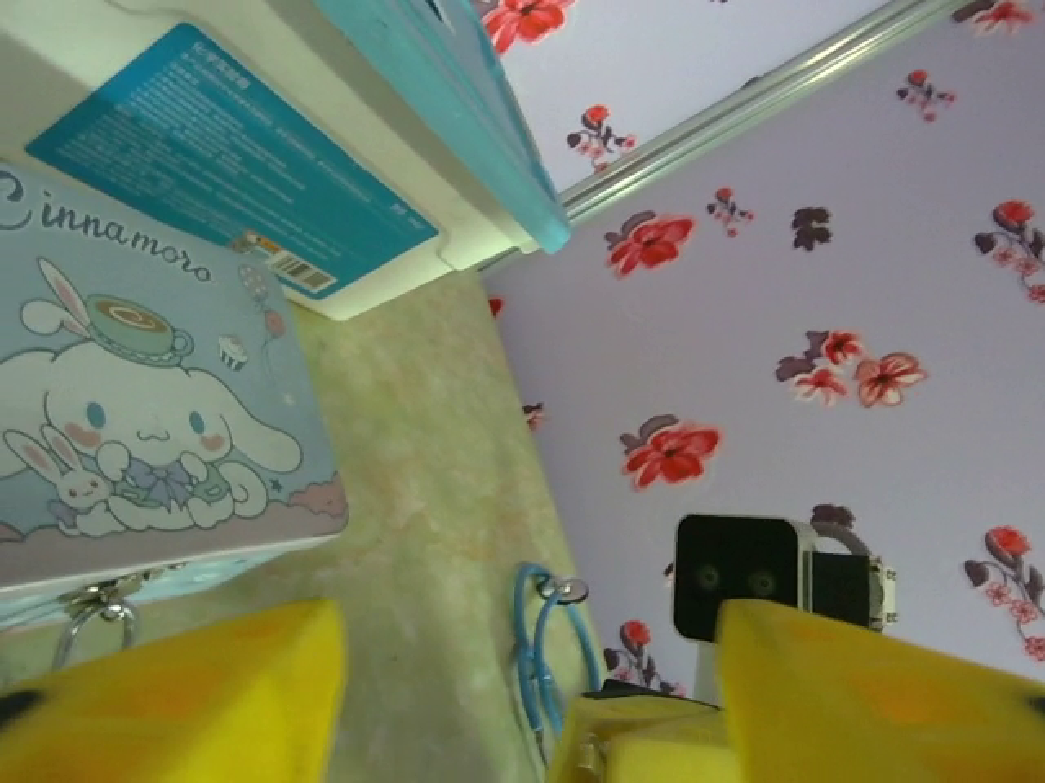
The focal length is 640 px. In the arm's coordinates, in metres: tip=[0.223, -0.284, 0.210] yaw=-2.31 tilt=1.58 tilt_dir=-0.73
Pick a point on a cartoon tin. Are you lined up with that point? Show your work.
Cartoon tin: at (147, 424)
Where the gripper would land if it went straight down: below the picture
Error right in the picture: about -0.033 m
Error up in the picture: about 0.097 m
Picture right, in the arm's axes = (cos(yaw), sin(yaw)) = (cos(-2.31), sin(-2.31)) = (-0.674, -0.739)
Picture up, in the arm's axes = (-sin(yaw), cos(yaw)) = (0.739, -0.674)
Move = error right * picture right + error up * picture up = -0.033 * (-0.674, -0.739) + 0.097 * (0.739, -0.674) = (0.094, -0.041) m
Goal = tip + move = (0.223, -0.284) + (0.094, -0.041) = (0.317, -0.325) m
Distance to move = sqrt(0.094^2 + (-0.041)^2) = 0.103 m
Lined up (within 0.02 m)? 0.103 >= 0.02, so no
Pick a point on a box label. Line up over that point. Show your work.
Box label: at (229, 180)
Where the gripper would land if it went straight down: below the picture
Error right in the picture: about -0.087 m
Error up in the picture: about 0.253 m
Picture right, in the arm's axes = (cos(yaw), sin(yaw)) = (cos(-2.31), sin(-2.31)) = (-0.674, -0.739)
Picture up, in the arm's axes = (-sin(yaw), cos(yaw)) = (0.739, -0.674)
Move = error right * picture right + error up * picture up = -0.087 * (-0.674, -0.739) + 0.253 * (0.739, -0.674) = (0.246, -0.106) m
Goal = tip + move = (0.223, -0.284) + (0.246, -0.106) = (0.469, -0.390) m
Distance to move = sqrt(0.246^2 + (-0.106)^2) = 0.268 m
Already lined up (within 0.02 m)? 0.268 >= 0.02, so no
